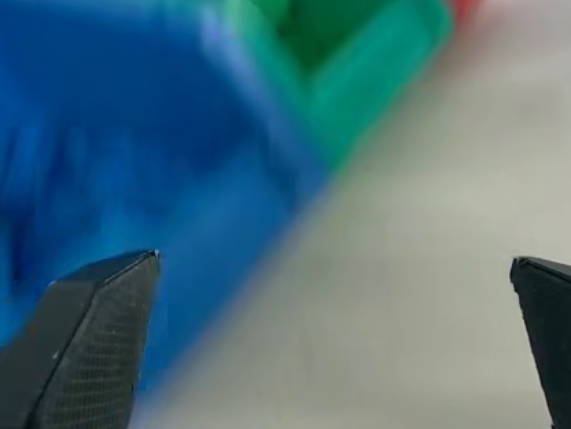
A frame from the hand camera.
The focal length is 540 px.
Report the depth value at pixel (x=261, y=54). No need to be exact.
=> 17 centimeters
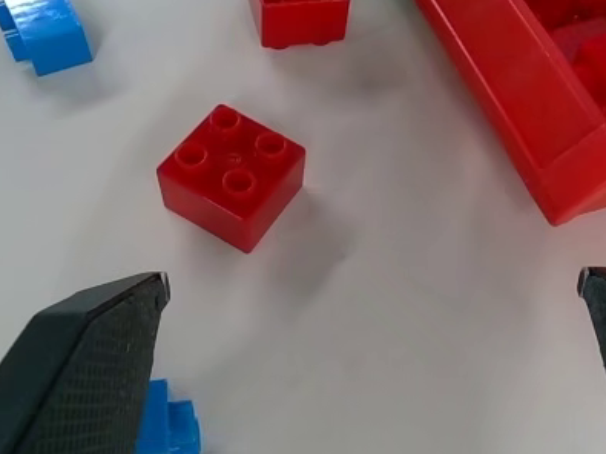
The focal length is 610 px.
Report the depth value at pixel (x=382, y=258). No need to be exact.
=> 19 centimeters
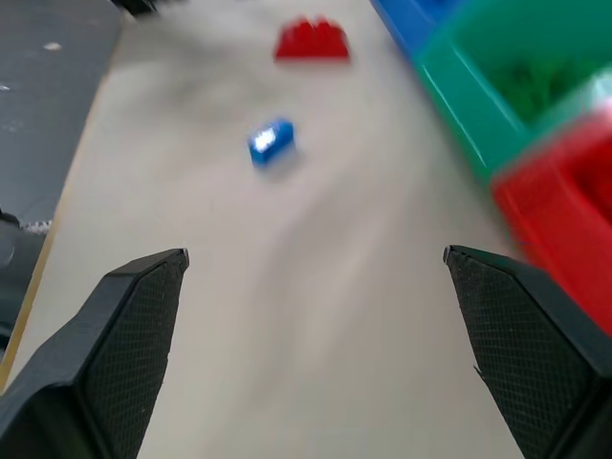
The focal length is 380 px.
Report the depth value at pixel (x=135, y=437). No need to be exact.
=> 7 centimeters
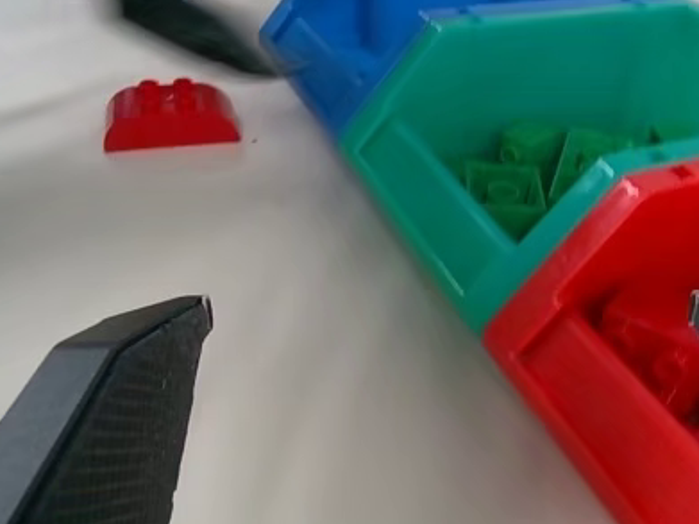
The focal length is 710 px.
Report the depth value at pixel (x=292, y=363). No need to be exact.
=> 25 centimeters
